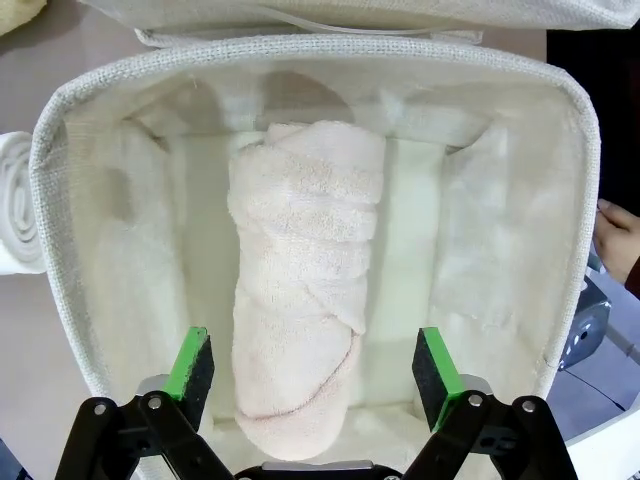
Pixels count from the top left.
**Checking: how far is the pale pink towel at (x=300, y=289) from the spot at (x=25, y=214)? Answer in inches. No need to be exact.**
6

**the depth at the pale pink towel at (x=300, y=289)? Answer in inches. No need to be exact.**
7

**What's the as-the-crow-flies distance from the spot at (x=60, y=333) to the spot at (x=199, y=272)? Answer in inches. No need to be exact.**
6

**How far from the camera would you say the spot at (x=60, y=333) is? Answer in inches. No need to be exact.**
9

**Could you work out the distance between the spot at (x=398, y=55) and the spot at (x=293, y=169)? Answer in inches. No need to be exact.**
3

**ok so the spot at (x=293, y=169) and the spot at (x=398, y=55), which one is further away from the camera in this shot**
spot at (x=293, y=169)

